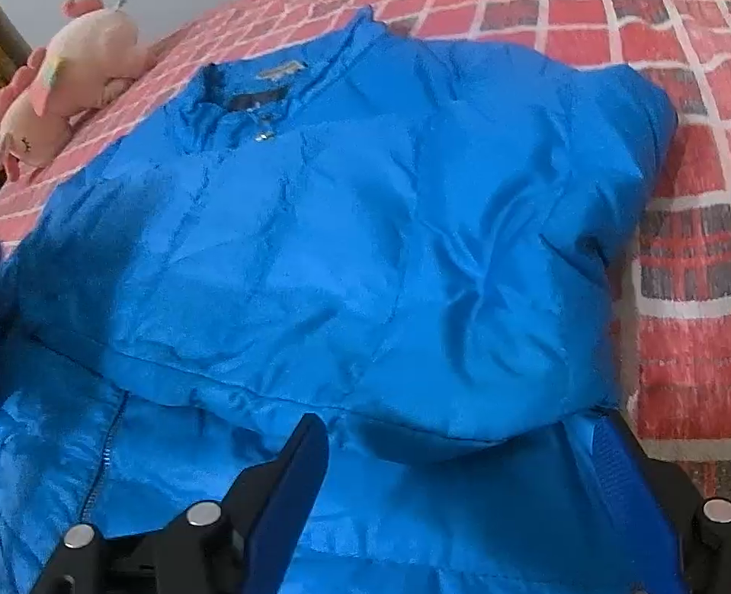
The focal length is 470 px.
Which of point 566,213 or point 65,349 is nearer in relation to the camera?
point 566,213

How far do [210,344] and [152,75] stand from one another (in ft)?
1.806

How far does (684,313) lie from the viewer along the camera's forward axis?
137 mm

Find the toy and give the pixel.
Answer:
[72, 75]

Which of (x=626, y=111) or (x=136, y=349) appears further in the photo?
(x=136, y=349)

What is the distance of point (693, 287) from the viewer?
0.139 m

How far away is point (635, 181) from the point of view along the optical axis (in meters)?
0.137

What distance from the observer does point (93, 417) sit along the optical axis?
21.7 cm

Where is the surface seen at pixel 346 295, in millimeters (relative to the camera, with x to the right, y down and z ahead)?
(-7, -1, 177)

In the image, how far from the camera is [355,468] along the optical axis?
0.146 metres

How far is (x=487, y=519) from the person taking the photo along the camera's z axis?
0.120m

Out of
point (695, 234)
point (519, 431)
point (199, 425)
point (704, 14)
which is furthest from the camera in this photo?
point (704, 14)

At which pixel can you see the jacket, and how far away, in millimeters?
(339, 235), 194 millimeters

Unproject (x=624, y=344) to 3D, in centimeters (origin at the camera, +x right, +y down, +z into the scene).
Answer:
(8.8, 1.7, 14.3)

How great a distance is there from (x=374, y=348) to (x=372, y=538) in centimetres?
6.3

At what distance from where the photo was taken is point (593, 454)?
0.351ft

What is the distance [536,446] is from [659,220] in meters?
0.106

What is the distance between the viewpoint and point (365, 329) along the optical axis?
166 millimetres

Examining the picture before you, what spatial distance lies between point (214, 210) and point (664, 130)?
0.217 metres
